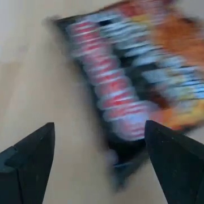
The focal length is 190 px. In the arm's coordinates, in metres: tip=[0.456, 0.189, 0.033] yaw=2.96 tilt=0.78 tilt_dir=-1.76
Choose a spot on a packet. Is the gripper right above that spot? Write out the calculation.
Packet: at (148, 79)
Where the gripper would land: (94, 145)
Offset right in the image: about 0.040 m
Offset up in the image: about 0.044 m
Image right, in the arm's axes = (cos(yaw), sin(yaw)) = (cos(2.96), sin(2.96)) = (-0.984, 0.181)
Image up, in the arm's axes = (-sin(yaw), cos(yaw)) = (-0.181, -0.984)
Move = offset right * image right + offset up * image up = 0.040 * (-0.984, 0.181) + 0.044 * (-0.181, -0.984) = (-0.047, -0.036) m
Target = tip + move = (0.456, 0.189) + (-0.047, -0.036) = (0.409, 0.153) m
Distance to move = sqrt((-0.047)^2 + (-0.036)^2) = 0.059 m
Lined up (within 0.02 m)? 0.059 >= 0.02, so no
